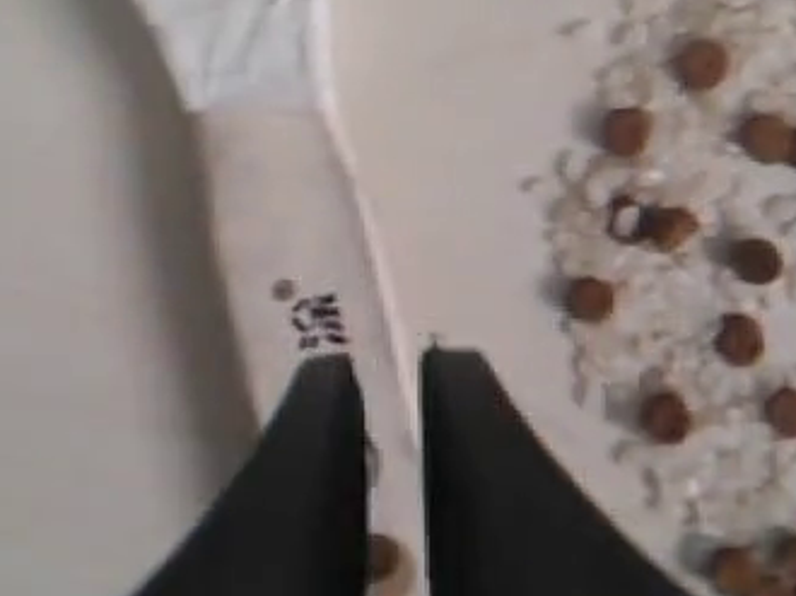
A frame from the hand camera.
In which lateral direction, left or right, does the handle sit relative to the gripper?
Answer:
Left.
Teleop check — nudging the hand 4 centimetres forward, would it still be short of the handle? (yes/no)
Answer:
Yes.
